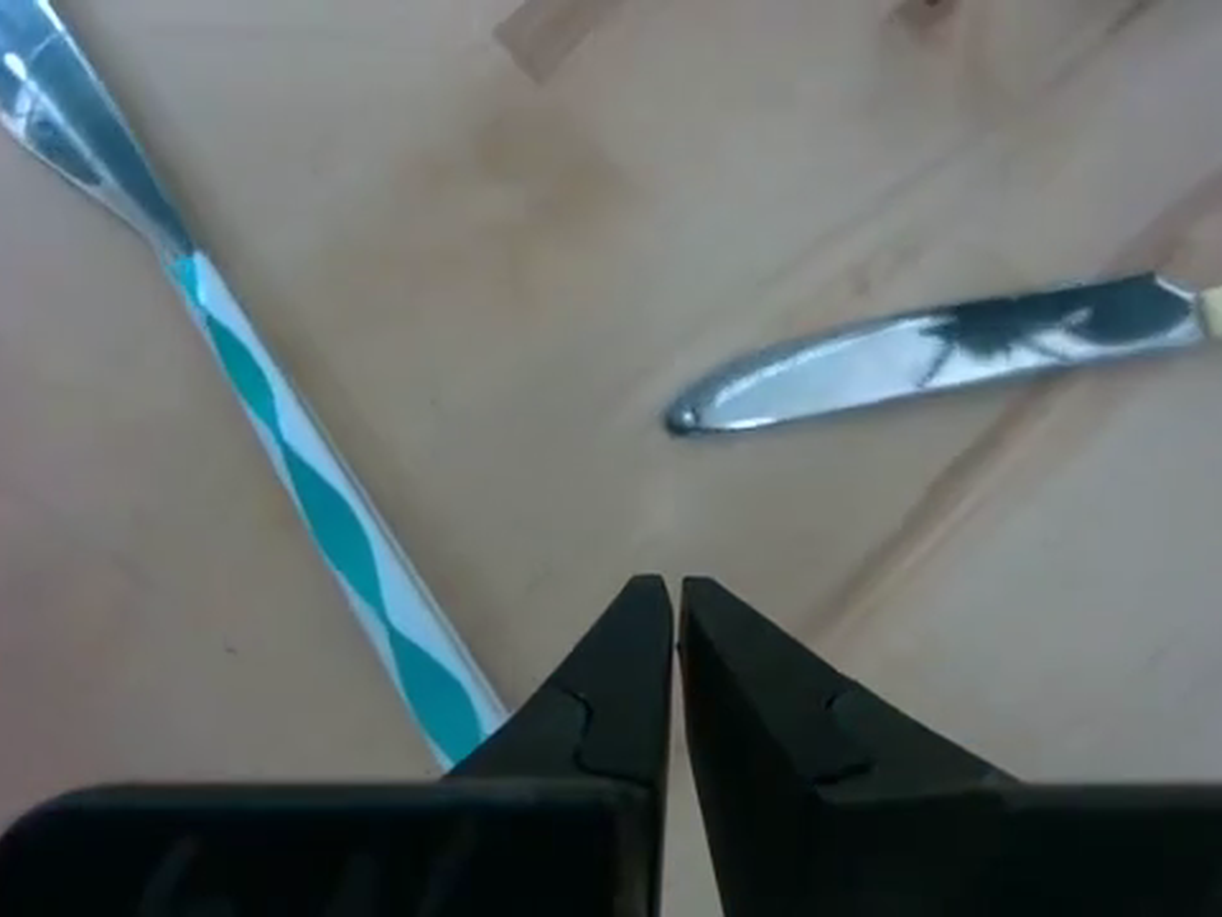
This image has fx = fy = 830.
breadth of the blade @ x=945, y=347 - 1.5 cm.
the green-handled knife @ x=14, y=39 z-depth - 13.1 cm.
distance from camera to the blade @ x=945, y=347 - 15.6 cm.
distance between the green-handled knife @ x=14, y=39 and the blade @ x=945, y=347 - 16.8 cm.
